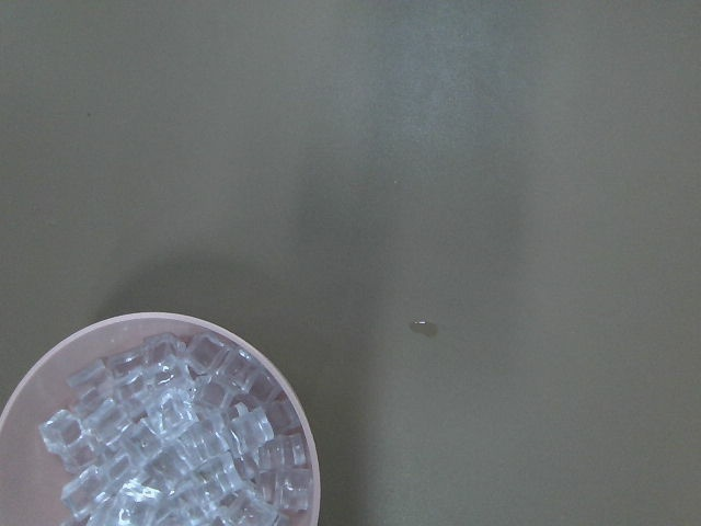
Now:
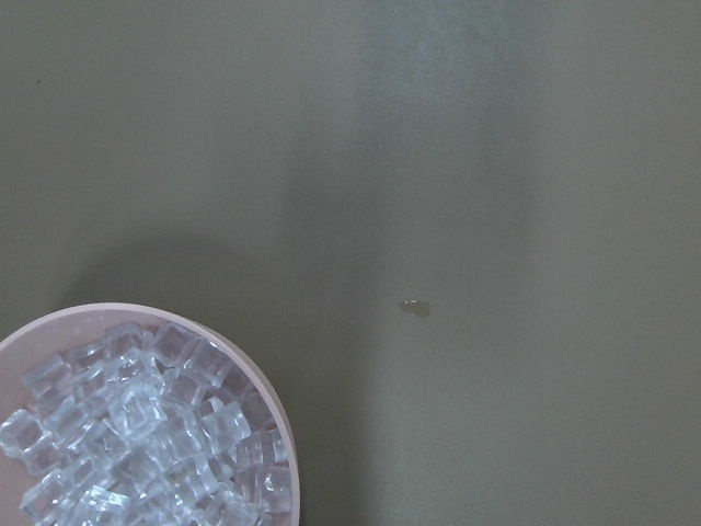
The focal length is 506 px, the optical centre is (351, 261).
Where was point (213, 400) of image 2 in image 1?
[238, 406]
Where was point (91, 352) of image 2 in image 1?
[129, 359]
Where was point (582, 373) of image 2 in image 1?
[575, 392]
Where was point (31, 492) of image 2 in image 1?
[69, 486]
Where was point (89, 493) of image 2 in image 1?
[126, 486]
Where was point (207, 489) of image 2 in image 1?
[232, 486]
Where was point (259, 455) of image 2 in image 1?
[280, 457]
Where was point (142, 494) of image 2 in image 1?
[172, 491]
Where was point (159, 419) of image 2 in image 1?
[191, 420]
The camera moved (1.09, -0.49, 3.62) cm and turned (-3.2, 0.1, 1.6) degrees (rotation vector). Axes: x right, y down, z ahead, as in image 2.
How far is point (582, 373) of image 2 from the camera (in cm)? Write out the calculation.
In image 1: (575, 392)
Lens distortion: small
Without the rotation = (575, 392) rotated by (3.2, -0.1, -1.6) degrees = (574, 356)
Parallax in y = 356 - 373 = -17 px
Pixels from centre = 356 - 261 = 95 px
Depth = (focal length * move down - pixels from centre * move ahead) / parallax = (506 * (-0.49) - 95 * 3.62) / (-17) = (-247.94 - 343.9) / (-17) = -591.84 / (-17) = 34.8 cm
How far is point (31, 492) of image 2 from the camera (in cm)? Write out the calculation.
In image 1: (69, 486)
Lens distortion: small
Without the rotation = (69, 486) rotated by (3.2, -0.1, -1.6) degrees = (80, 461)
Parallax in x = 80 - 31 = 49 px
Pixels from centre = 80 - 351 = -271 px
Depth = (focal length * move right - pixels from centre * move ahead) / parallax = (506 * 1.09 - (-271) * 3.62) / 49 = (551.54 - (-981.02)) / 49 = 1532.56 / 49 = 31.3 cm
